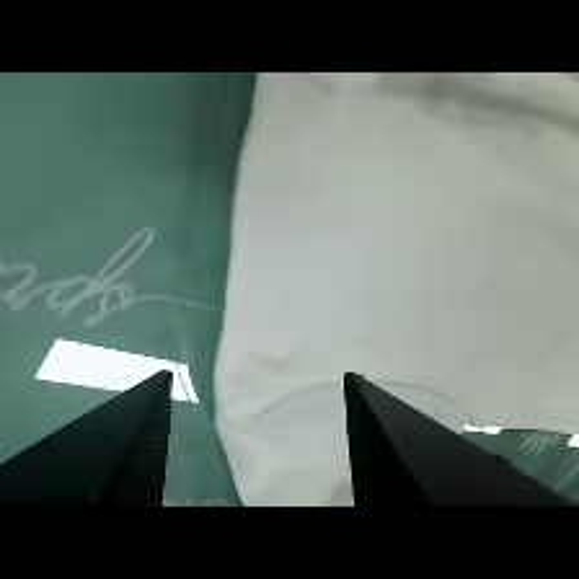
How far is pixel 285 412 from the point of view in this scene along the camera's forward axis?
327 millimetres

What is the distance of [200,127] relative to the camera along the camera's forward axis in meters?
0.215

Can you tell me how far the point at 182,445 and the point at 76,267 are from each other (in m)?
0.119

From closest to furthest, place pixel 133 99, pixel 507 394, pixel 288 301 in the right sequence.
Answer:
1. pixel 133 99
2. pixel 288 301
3. pixel 507 394

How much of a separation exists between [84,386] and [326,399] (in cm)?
14.1

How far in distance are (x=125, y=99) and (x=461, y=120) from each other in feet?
0.525

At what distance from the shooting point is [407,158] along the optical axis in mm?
278

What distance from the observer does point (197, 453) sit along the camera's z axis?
1.014ft

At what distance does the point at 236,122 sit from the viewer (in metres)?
0.222

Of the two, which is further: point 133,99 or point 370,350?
point 370,350

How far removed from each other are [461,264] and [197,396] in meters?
0.161

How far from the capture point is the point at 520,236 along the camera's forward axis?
1.166 feet

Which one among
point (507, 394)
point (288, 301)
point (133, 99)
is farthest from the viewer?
point (507, 394)

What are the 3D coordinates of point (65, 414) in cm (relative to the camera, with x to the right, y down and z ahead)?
(-8.3, 4.7, 25.3)

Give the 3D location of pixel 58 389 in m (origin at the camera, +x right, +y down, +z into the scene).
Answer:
(-0.083, 0.035, 0.243)

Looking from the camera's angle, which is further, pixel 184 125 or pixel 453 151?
pixel 453 151

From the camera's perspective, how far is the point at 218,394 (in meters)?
0.294

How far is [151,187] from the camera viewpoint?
21.7 centimetres

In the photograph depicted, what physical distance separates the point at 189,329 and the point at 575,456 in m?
0.484

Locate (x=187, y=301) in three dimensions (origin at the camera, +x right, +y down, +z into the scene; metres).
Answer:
(-0.034, 0.001, 0.253)

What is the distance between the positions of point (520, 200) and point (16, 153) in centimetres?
26.0

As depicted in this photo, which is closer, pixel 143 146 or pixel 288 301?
pixel 143 146

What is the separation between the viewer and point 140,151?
0.208 m
